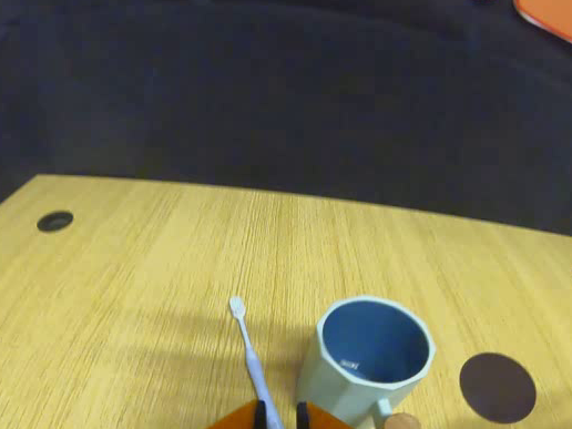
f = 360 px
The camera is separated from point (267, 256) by four hundred seventeen millimetres.
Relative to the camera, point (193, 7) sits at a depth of three hundred eighty-two millimetres.
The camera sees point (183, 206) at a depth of four hundred ninety-eight millimetres.
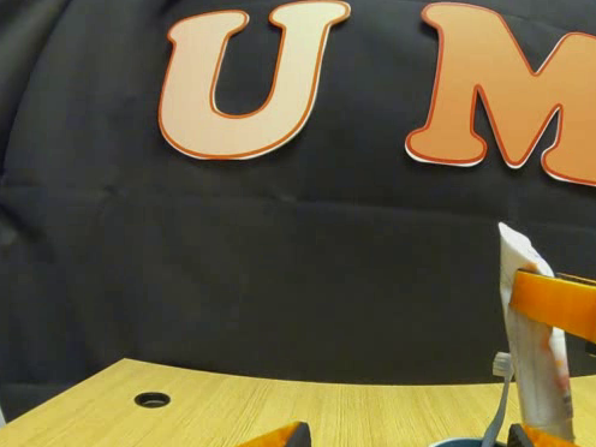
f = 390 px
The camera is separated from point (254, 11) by five hundred eighty-seven millimetres.
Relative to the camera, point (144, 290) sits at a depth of six hundred thirty-four millimetres.
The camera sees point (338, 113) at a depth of five hundred sixty-five millimetres.
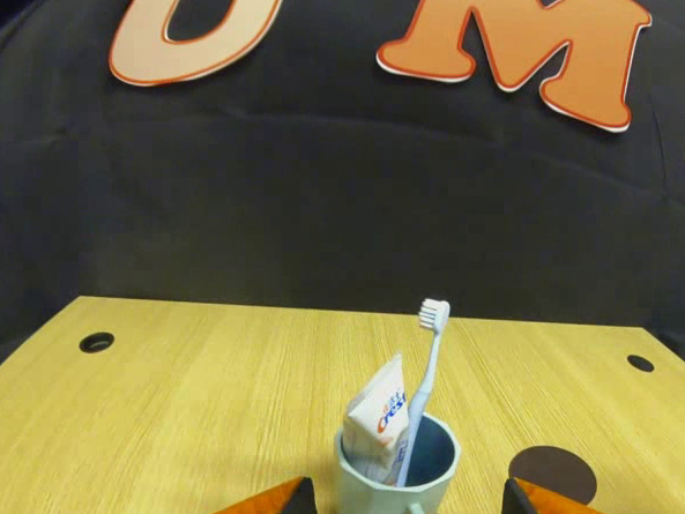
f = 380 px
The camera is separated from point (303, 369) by four hundred six millimetres.
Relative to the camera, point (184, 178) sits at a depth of four hundred eighty-one millimetres.
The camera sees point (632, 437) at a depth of two hundred seventy-five millimetres.
